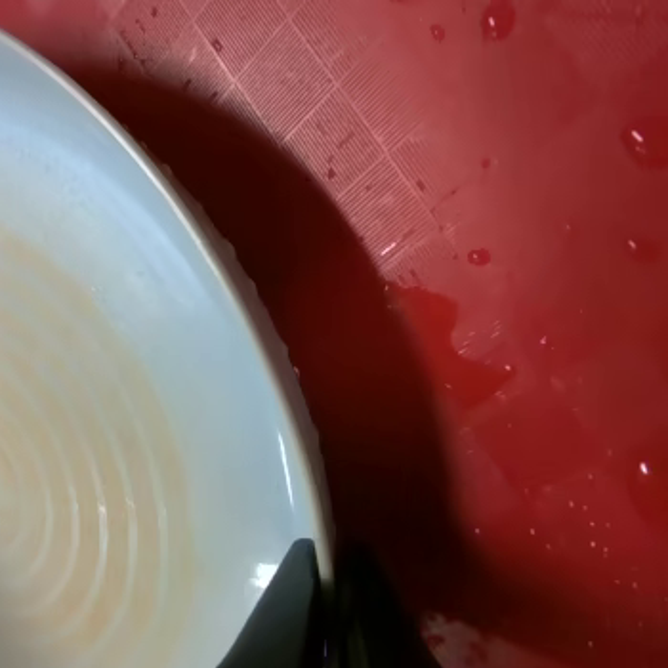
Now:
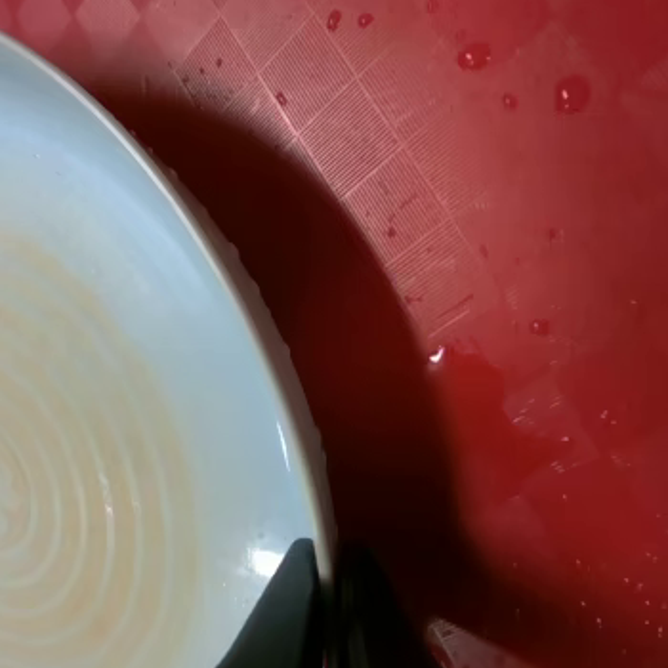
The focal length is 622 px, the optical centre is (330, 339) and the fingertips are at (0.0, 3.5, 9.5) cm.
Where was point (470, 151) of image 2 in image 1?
[402, 85]
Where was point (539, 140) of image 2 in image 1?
[467, 69]
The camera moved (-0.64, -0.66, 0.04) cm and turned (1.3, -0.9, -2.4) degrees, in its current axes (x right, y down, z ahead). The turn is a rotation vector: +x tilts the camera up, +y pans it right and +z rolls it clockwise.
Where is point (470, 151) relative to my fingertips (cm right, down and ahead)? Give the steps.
Same point in image 1: (402, 85)
Lens distortion: small
Without the rotation = (402, 85) rotated by (-1.3, 0.9, 2.4) degrees = (421, 104)
Parallax in x = 421 − 470 = -49 px
Pixels from centre = 421 − 330 = 91 px
Depth = (focal length × move right − pixels from centre × move ahead) ÷ parallax = (622 × (-0.64) − 91 × 0.04) ÷ (-49) = (-398.08 − 3.64) ÷ (-49) = -401.72 ÷ (-49) = 8.2 cm
Right of the camera = (x − centre x) × depth ÷ focal length = (470 − 330) × 8.2 ÷ 622 = 1.8 cm
Down from the camera = (y − centre y) × depth ÷ focal length = (151 − 339) × 8.2 ÷ 622 = -2.5 cm
Offset = (right, down, depth) − fingertips = (1.8, -2.5, 8.2) − (0.0, 3.5, 9.5) = (1.8, -6.0, -1.3) cm
Between the fingers? no
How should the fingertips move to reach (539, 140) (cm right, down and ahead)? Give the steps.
Same point in image 1: (467, 69)
Lens distortion: small
Without the rotation = (467, 69) rotated by (-1.3, 0.9, 2.4) degrees = (487, 91)
Parallax in x = 487 − 539 = -52 px
Pixels from centre = 487 − 330 = 157 px
Depth = (focal length × move right − pixels from centre × move ahead) ÷ parallax = (622 × (-0.64) − 157 × 0.04) ÷ (-52) = (-398.08 − 6.28) ÷ (-52) = -404.36 ÷ (-52) = 7.8 cm
Right of the camera = (x − centre x) × depth ÷ focal length = (539 − 330) × 7.8 ÷ 622 = 2.6 cm
Down from the camera = (y − centre y) × depth ÷ focal length = (140 − 339) × 7.8 ÷ 622 = -2.5 cm
Offset = (right, down, depth) − fingertips = (2.6, -2.5, 7.8) − (0.0, 3.5, 9.5) = (2.6, -6.0, -1.7) cm
Between the fingers? no
